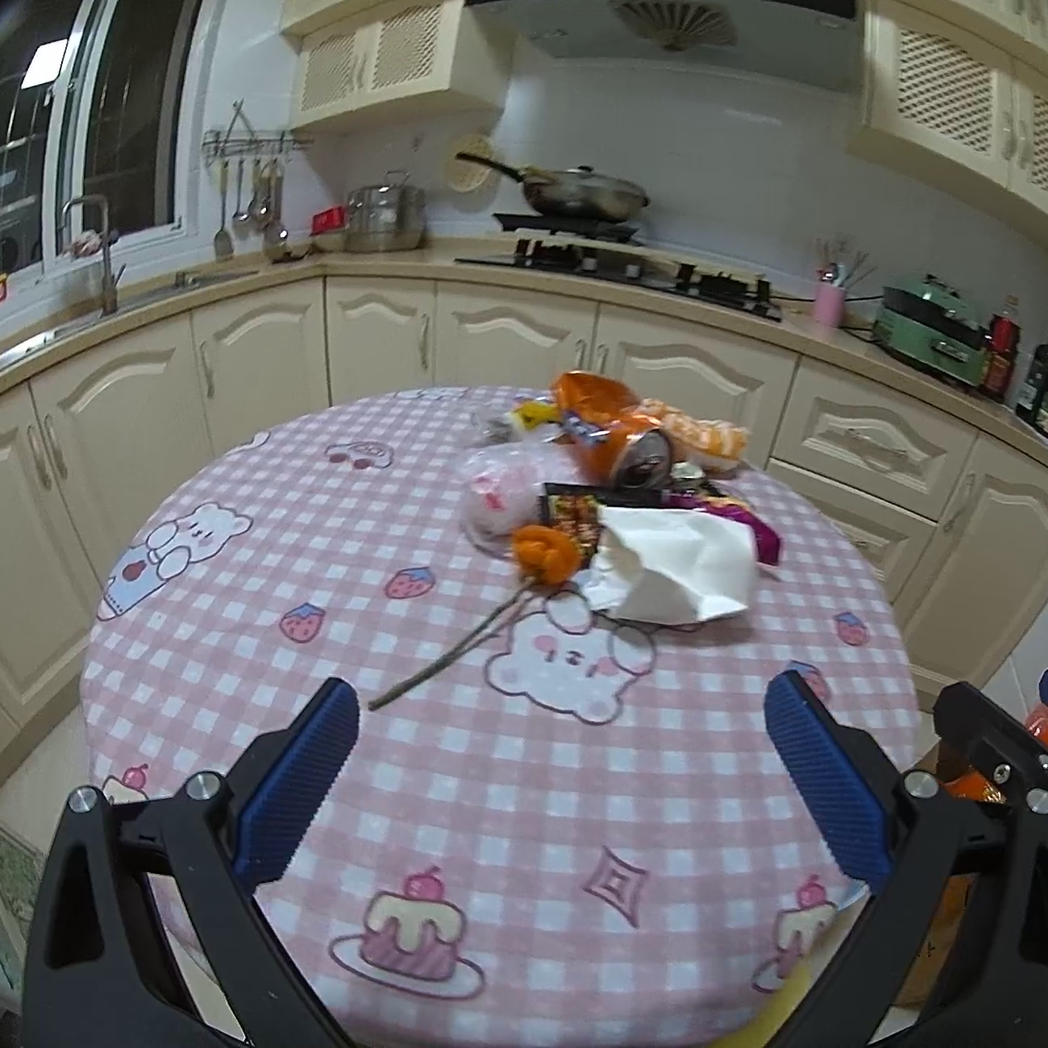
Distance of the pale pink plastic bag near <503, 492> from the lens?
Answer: around 29.7cm
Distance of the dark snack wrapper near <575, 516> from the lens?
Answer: around 30.8cm
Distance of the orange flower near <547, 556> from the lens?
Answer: around 27.0cm
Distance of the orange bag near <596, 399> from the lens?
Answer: around 36.8cm
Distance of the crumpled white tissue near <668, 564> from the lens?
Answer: around 26.2cm
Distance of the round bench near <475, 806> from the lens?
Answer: around 17.5cm
